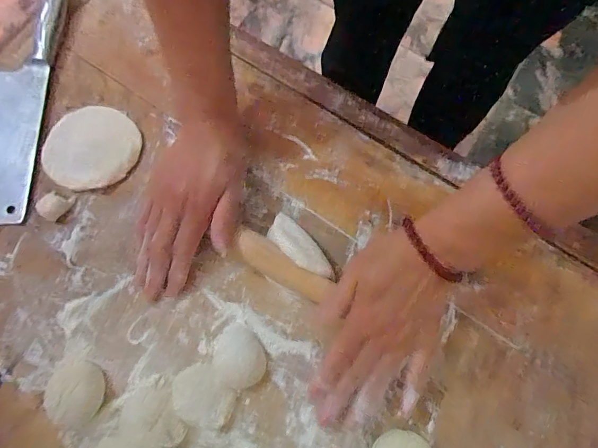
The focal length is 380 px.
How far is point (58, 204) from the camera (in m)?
0.387
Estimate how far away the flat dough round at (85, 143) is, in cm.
40.5
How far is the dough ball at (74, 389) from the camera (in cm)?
34.3
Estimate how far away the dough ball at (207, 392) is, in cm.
33.8
